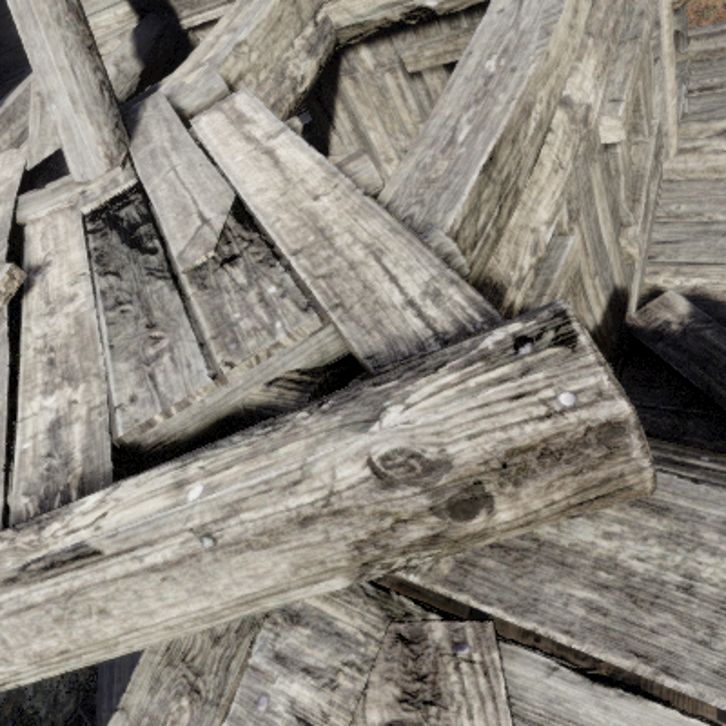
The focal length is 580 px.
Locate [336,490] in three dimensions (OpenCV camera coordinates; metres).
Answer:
(-0.06, 0.27, 1.22)

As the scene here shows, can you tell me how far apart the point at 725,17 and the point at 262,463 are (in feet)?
47.6

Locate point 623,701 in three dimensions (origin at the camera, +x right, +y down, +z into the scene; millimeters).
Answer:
(532, 710, 1286)

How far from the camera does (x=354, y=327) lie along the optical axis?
178cm

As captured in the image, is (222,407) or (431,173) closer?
(222,407)

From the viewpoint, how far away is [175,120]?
11.9 ft

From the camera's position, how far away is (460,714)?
1269 mm

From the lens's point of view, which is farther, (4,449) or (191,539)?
(4,449)

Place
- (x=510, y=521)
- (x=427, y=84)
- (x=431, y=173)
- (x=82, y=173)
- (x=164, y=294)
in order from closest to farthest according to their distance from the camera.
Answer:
(x=510, y=521) < (x=164, y=294) < (x=431, y=173) < (x=82, y=173) < (x=427, y=84)

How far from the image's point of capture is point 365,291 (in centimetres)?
186

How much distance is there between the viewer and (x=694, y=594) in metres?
1.36

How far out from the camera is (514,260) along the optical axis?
2.75 m

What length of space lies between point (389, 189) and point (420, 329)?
43.0 inches

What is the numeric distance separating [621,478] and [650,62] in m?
5.24

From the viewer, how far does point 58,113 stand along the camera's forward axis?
11.3ft

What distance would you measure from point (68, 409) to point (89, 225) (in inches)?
59.7

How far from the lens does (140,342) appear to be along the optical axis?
83.9 inches

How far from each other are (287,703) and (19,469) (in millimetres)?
1184

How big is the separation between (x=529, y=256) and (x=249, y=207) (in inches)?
51.2

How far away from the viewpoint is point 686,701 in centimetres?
127

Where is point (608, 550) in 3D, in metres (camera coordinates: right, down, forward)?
(0.56, 0.44, 1.43)

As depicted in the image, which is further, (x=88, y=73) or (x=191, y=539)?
(x=88, y=73)

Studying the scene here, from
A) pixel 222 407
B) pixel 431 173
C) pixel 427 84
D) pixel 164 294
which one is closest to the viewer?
pixel 222 407
